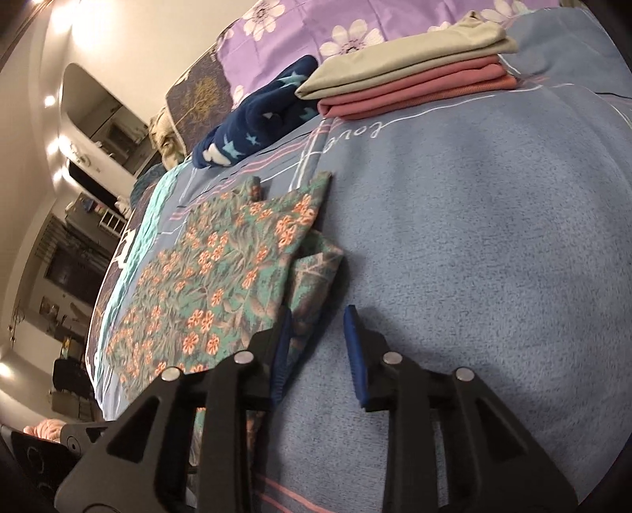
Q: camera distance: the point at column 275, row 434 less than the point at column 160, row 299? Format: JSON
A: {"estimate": true}
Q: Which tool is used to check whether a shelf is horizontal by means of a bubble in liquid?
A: A spirit level
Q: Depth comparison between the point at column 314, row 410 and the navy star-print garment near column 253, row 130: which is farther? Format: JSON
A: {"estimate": "navy star-print garment near column 253, row 130"}
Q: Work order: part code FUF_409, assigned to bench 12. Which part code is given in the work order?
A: The part code is FUF_409.
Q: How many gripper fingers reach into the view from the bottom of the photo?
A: Two
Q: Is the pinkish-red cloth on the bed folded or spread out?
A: Folded
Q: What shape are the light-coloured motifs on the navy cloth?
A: Stars
